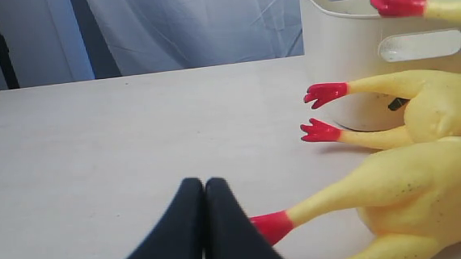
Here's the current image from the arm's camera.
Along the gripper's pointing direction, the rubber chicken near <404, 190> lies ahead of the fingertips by 13.7 cm.
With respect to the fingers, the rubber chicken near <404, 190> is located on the right.
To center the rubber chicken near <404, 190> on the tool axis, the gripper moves 13.9 cm to the right and 8.4 cm down.
